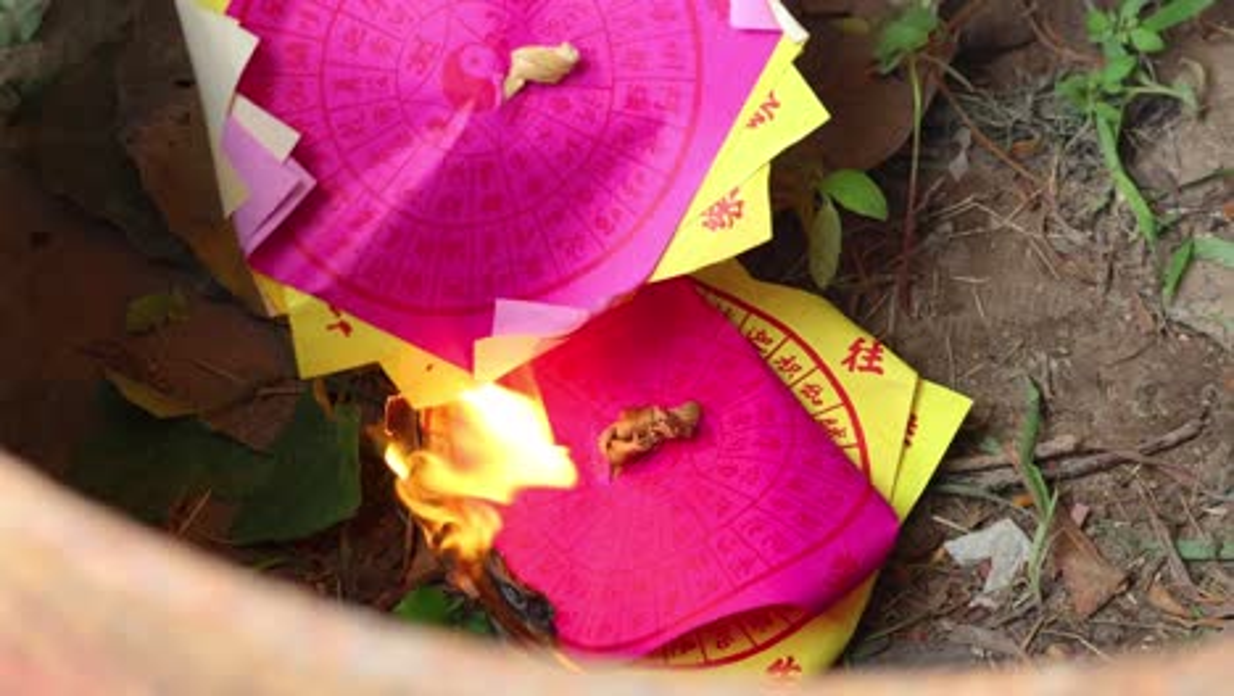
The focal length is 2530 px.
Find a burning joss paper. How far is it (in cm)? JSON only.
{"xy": [686, 491], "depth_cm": 95.7}
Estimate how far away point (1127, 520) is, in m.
0.985
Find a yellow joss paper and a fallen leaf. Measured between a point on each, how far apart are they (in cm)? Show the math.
Yellow joss paper: pixel (850, 423), depth ≈ 98.8 cm
Fallen leaf: pixel (225, 470), depth ≈ 96.4 cm
Offset across the image ≈ 24.1 cm
Depth offset = 98.8 − 96.4 = 2.4 cm
Total distance = √(offset across the image² + depth offset²) = √(24.1² + 2.4²) = 24.2 cm
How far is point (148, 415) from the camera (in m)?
0.950
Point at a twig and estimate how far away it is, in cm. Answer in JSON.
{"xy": [1082, 462], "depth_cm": 99.6}
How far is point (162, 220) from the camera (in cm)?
97.1
